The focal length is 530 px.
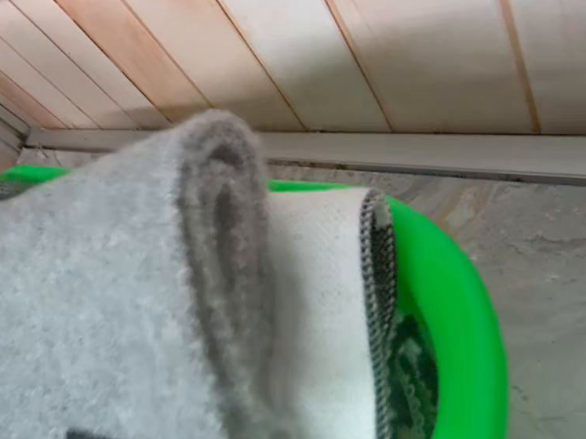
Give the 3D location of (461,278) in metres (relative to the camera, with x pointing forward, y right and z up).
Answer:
(0.173, 0.048, -0.016)

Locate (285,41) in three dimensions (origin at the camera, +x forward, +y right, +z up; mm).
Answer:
(341, -8, 107)

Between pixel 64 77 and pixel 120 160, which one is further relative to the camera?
pixel 64 77

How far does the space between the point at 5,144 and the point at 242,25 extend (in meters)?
0.406

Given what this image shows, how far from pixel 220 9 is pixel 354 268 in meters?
0.227

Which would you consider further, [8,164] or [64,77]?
[8,164]

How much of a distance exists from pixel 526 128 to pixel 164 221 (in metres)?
0.235

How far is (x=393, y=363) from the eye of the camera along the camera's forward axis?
7.57 inches

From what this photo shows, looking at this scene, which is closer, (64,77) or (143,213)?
(143,213)

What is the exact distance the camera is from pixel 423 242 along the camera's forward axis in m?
0.183

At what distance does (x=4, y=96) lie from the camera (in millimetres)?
567

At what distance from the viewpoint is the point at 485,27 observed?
27.5cm

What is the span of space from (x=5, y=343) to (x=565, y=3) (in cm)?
27.9

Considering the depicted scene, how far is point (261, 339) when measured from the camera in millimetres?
171

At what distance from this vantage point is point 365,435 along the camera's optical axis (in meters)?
0.173

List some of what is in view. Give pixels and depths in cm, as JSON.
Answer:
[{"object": "scarf", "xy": [43, 319], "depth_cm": 20.2}]

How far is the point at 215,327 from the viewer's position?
0.512ft

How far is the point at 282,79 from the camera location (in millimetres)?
374
